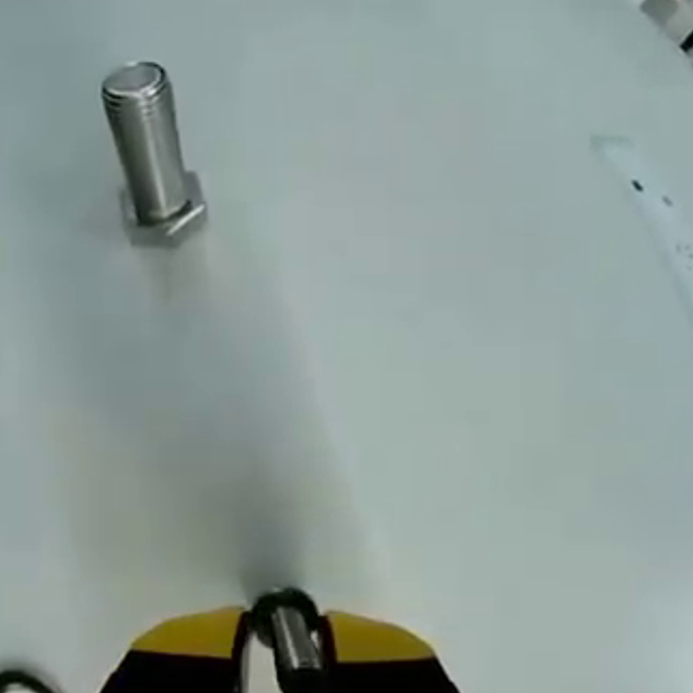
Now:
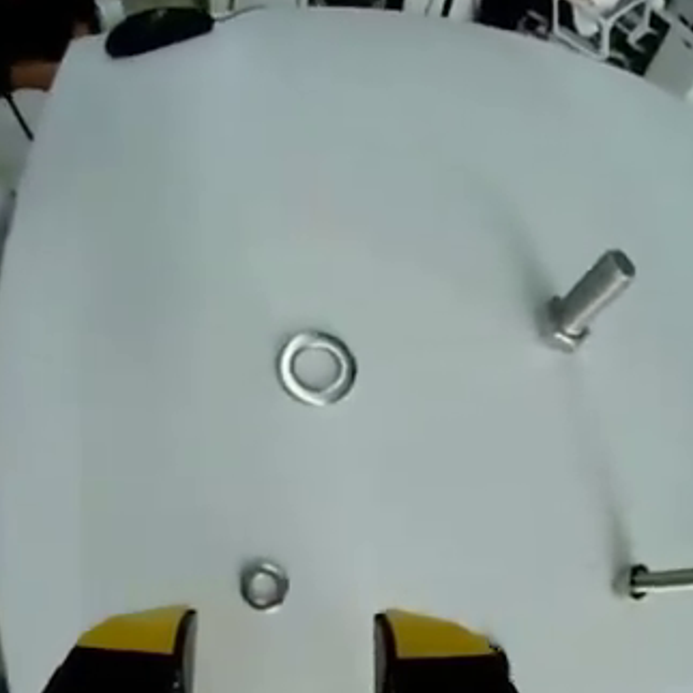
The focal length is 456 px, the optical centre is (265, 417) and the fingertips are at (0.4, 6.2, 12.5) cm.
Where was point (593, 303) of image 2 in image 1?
[152, 165]
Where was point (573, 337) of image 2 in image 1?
[176, 224]
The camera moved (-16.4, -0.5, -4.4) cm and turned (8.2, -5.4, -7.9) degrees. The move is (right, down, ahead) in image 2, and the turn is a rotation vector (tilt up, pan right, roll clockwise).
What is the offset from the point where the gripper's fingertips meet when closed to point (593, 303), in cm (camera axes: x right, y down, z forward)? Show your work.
In image 1: (152, 165)
Lens distortion: too large to triangulate
Depth by eye ≈ 17.3 cm
Right of the camera ≈ 15.7 cm
Down from the camera ≈ -5.5 cm
Offset = (right, down, depth) − fingertips = (15.7, -5.5, 17.3) − (0.4, 6.2, 12.5) = (15.3, -11.7, 4.8) cm
Between the fingers? no
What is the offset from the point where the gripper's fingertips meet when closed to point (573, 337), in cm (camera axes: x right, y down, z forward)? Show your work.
In image 1: (176, 224)
Lens distortion: too large to triangulate
Depth by eye ≈ 19.8 cm
Right of the camera ≈ 16.2 cm
Down from the camera ≈ -4.2 cm
Offset = (right, down, depth) − fingertips = (16.2, -4.2, 19.8) − (0.4, 6.2, 12.5) = (15.8, -10.4, 7.3) cm
Between the fingers? no
